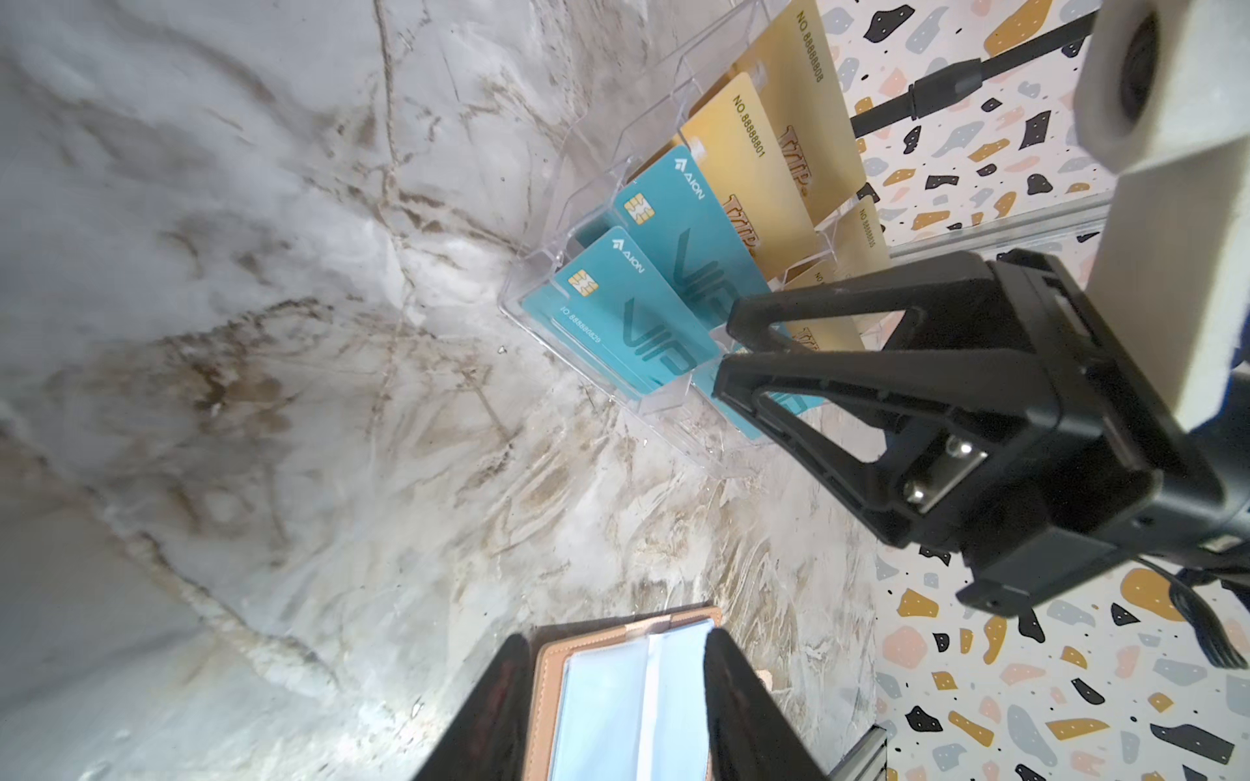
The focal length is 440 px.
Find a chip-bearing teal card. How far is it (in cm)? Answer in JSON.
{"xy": [622, 313], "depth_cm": 19.5}
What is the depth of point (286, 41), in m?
0.132
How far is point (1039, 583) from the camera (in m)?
0.118
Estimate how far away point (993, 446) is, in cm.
10.9
